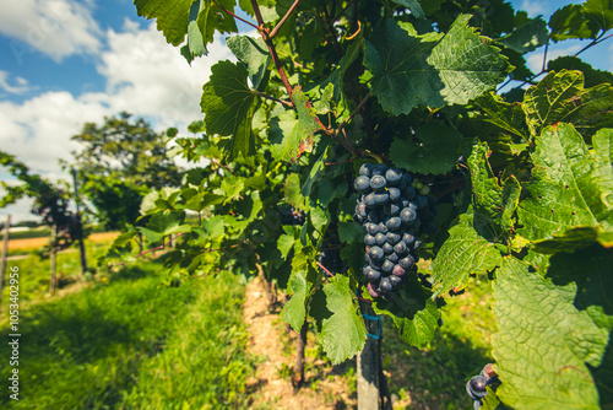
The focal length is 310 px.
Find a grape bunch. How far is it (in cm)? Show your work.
Pixel: (391, 224)
Opposite edges: (389, 297), (392, 168)
Size in pixels = √((392 - 389)² + (297 - 168)²) = 129 px
Physical size ≈ 14.1 cm
Depth = focal length · physical size / size in pixels = 310 · 14.1 / 129 = 33.9 cm
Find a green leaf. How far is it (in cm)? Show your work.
Pixel: (430, 66)
Opposite edges: (367, 66), (506, 64)
Size in pixels = √((506 - 367)² + (66 - 64)²) = 139 px
Physical size ≈ 13.8 cm
Depth = focal length · physical size / size in pixels = 310 · 13.8 / 139 = 30.8 cm
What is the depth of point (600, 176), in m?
0.229
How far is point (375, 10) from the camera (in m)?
0.443
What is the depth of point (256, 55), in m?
0.376
